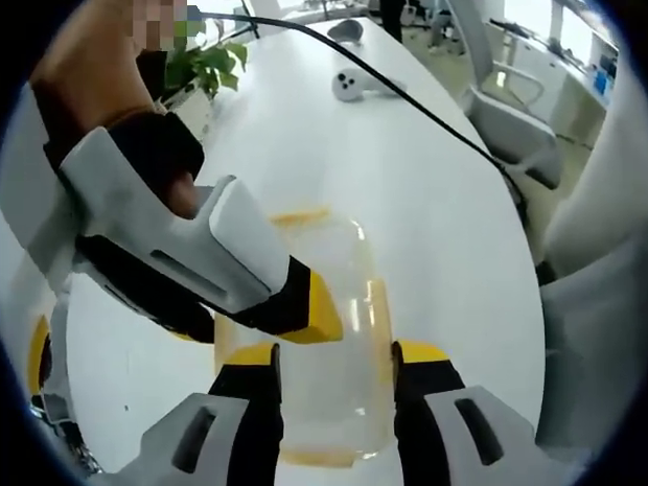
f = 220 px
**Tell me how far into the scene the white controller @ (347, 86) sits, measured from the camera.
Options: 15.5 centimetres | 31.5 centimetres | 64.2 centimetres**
31.5 centimetres

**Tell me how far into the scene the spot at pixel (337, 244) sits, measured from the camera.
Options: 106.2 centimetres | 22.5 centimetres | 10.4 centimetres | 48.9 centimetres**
22.5 centimetres

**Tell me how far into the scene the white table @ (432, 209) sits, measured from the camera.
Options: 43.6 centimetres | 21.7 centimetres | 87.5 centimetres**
21.7 centimetres

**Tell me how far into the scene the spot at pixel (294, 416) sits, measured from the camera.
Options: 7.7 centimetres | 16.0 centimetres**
16.0 centimetres

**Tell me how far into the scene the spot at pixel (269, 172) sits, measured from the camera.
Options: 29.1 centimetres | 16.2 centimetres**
29.1 centimetres

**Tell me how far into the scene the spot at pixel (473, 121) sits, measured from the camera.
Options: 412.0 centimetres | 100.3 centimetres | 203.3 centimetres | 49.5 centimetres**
49.5 centimetres

